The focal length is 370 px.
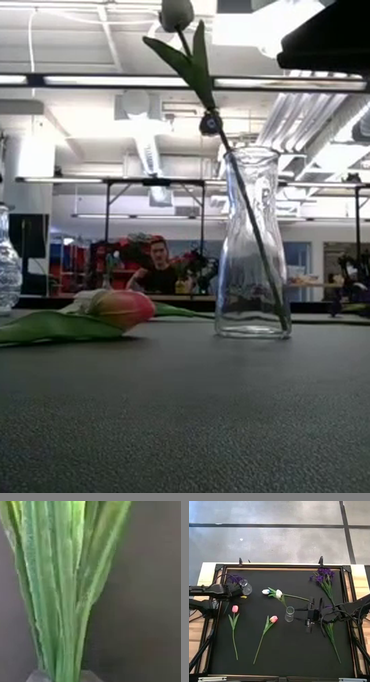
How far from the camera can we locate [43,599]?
95 mm

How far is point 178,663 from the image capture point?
0.109m

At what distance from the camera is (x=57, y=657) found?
0.096 m

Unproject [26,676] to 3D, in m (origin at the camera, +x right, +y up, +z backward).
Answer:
(-0.020, -0.026, -0.109)

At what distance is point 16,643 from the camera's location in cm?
11.0

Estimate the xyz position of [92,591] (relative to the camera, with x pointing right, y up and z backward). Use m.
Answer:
(0.000, 0.000, -0.101)

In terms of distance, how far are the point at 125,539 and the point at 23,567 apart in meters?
0.031

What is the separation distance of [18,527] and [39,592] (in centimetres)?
2.0

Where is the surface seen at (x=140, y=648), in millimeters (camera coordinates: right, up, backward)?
(14, -17, -109)

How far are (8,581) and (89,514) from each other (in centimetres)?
3.2

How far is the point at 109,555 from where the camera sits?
104 mm

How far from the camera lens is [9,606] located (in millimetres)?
111

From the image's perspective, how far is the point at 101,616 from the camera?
0.111 m

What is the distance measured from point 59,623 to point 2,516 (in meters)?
0.035

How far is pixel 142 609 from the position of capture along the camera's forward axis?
0.362 ft

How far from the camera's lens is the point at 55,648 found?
0.096 meters
